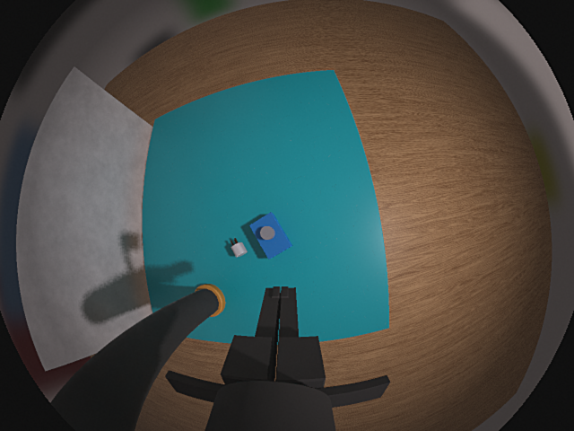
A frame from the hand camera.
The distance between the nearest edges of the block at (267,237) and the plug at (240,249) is 43 millimetres.
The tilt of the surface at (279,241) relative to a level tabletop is 0 deg.
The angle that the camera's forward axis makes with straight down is 11 deg.
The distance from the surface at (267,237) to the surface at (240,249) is 76 millimetres.
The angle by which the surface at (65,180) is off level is 90 deg.
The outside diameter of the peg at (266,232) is 29 millimetres.
